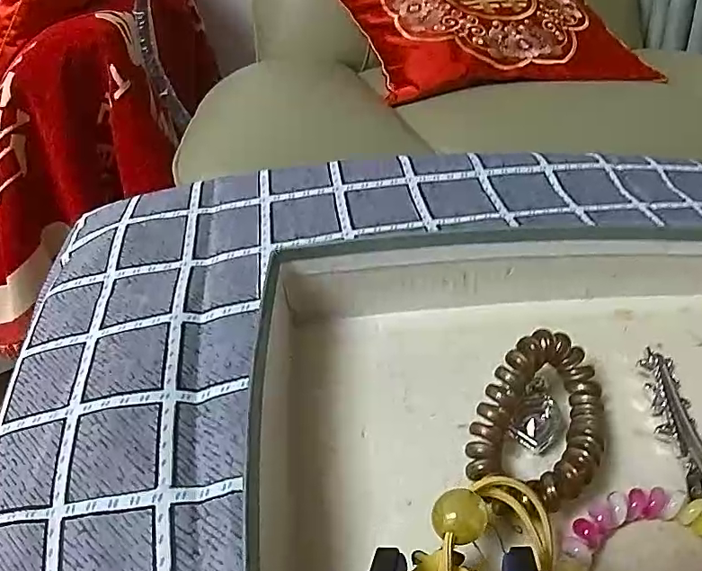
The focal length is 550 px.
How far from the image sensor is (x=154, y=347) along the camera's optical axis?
0.212 m

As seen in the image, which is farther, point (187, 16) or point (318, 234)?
point (187, 16)

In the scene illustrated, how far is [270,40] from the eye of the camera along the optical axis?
95.9cm

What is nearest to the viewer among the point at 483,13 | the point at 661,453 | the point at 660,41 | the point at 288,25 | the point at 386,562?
the point at 386,562

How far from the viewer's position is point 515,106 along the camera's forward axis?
63.4 centimetres

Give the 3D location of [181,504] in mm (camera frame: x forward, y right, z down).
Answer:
(157, -55, 64)

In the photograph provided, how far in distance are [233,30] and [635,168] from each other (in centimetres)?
129.7

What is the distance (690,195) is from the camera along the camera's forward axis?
0.286 metres

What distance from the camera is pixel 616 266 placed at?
0.199 m

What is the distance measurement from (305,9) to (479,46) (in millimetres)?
365

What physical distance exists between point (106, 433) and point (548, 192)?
243mm

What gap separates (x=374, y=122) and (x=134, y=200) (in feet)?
1.043

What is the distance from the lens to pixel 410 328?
201mm

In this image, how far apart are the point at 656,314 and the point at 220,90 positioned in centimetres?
59.0

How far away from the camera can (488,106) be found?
0.645m

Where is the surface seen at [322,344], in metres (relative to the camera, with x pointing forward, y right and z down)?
(0.199, -0.010, 0.021)

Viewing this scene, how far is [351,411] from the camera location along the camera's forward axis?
0.571 feet

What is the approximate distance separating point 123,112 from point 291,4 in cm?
43.4

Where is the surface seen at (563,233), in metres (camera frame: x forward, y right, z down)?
(0.194, 0.076, -0.021)

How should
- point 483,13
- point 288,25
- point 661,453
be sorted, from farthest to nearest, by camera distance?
point 288,25, point 483,13, point 661,453

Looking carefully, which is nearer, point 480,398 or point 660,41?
point 480,398

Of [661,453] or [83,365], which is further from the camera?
[83,365]

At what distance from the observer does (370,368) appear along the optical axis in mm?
188
